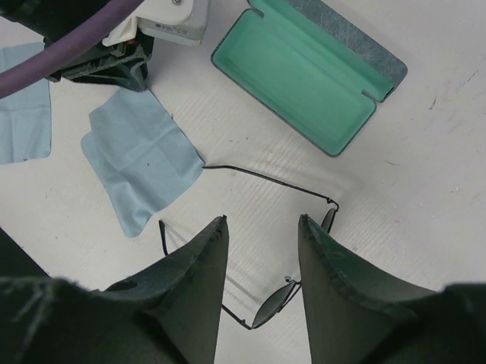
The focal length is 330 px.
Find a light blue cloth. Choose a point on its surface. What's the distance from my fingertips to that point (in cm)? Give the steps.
Where the fingertips would meet: pixel (262, 224), depth ~ 14.9 cm
Light blue cloth: pixel (140, 152), depth ~ 35.9 cm
Ahead = object depth - fingertip depth = 35.9 - 14.9 = 21.0 cm
Right of the fingertips ~ -13.6 cm
Down from the fingertips ~ -5.4 cm
Straight-line distance = sqrt(ahead**2 + right**2 + down**2) = sqrt(21.0**2 + (-13.6)**2 + (-5.4)**2) = 25.6 cm
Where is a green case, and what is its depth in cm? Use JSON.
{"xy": [294, 53], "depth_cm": 32.8}
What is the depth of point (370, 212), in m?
0.33
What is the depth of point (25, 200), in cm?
38.4
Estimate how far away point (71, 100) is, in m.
0.37
